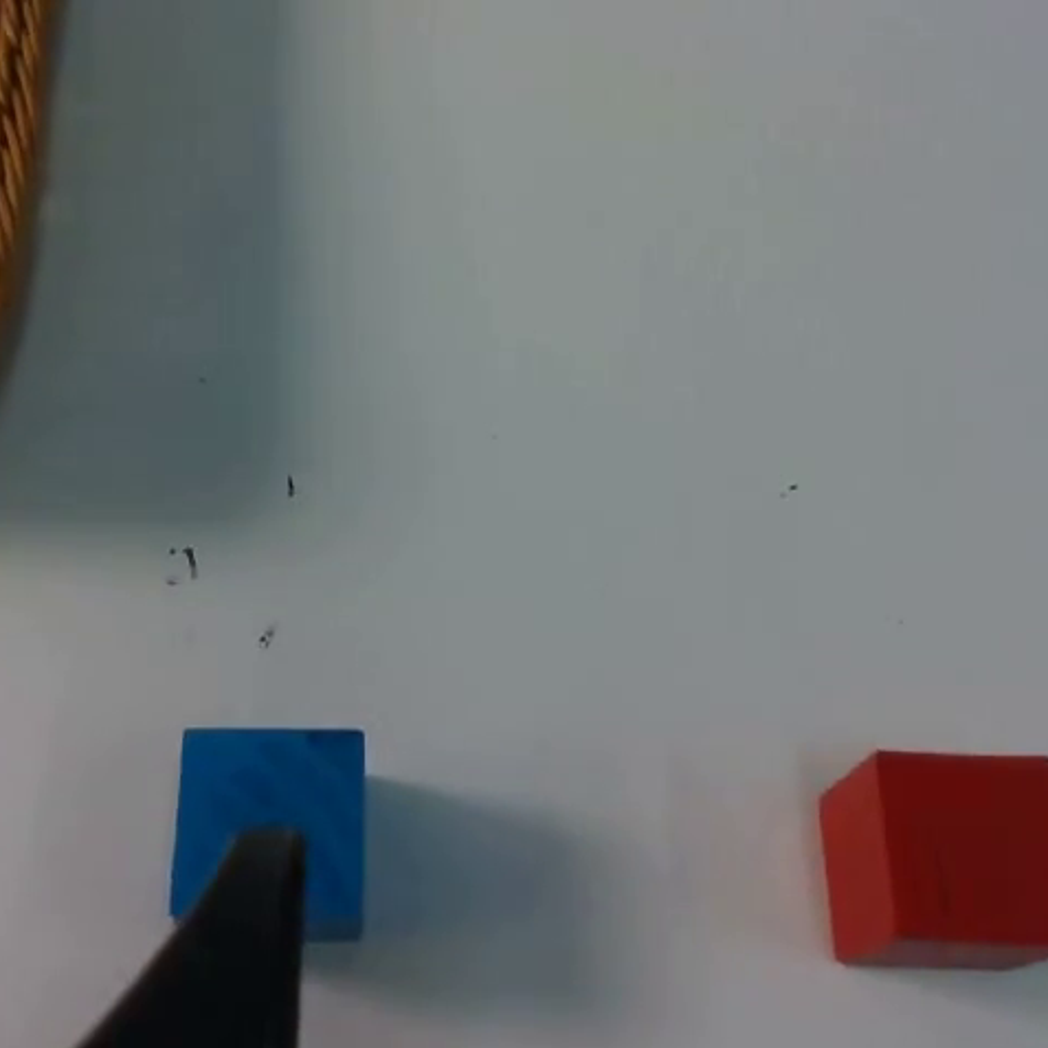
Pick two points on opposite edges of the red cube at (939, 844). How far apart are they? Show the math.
Physical size ≈ 5.8 cm
Opposite edges: (939, 754), (939, 967)
Size in pixels = 967 - 754 = 213 px
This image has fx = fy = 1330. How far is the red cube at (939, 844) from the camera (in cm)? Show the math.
Distance = focal length · physical size / size in pixels = 1330 · 5.8 / 213 = 36.2 cm
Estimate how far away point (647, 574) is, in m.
0.431
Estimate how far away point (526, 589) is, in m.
0.429
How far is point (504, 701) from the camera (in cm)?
41.3
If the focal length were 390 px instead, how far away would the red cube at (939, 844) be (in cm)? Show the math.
Distance = focal length · physical size / size in pixels = 390 · 5.8 / 213 = 10.6 cm
